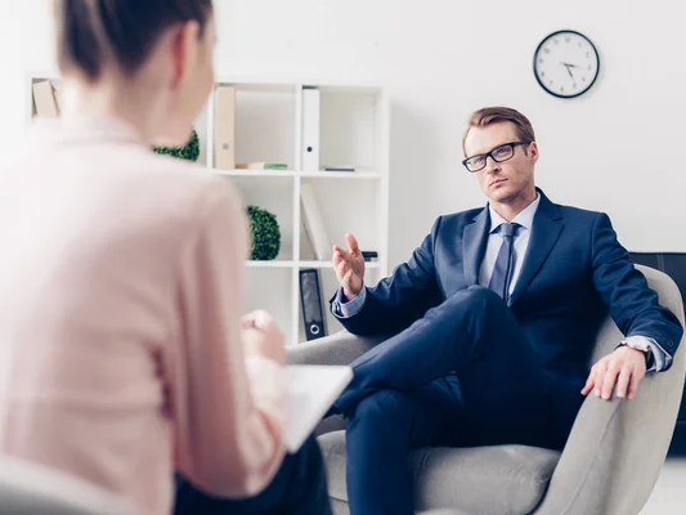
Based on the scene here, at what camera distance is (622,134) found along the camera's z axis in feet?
12.4

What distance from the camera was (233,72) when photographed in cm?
369

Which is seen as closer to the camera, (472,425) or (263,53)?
(472,425)

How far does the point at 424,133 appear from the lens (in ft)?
12.3

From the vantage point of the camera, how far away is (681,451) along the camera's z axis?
338cm

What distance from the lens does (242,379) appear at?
806mm

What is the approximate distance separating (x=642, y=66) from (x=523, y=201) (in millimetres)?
1796

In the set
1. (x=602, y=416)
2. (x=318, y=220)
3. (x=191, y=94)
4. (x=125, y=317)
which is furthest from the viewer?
(x=318, y=220)

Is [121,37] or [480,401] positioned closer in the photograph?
[121,37]

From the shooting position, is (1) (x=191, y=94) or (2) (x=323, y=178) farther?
(2) (x=323, y=178)

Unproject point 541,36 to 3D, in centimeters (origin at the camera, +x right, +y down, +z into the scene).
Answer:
(89, -99, 377)

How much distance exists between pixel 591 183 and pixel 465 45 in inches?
33.1

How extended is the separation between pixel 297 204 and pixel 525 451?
1.89 metres

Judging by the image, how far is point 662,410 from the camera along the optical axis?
69.0 inches

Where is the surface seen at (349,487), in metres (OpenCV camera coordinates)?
(0.01, 0.47, 1.71)

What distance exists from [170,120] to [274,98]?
2.89m

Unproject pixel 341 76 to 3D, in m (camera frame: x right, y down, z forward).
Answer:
(-0.01, -0.80, 3.72)

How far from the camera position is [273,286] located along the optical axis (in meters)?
3.79

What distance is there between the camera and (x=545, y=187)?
3764mm

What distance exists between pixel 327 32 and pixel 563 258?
6.37 feet

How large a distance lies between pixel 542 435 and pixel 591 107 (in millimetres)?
2258

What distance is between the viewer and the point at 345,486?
1.84 metres

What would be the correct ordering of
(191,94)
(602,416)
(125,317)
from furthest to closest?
(602,416)
(191,94)
(125,317)
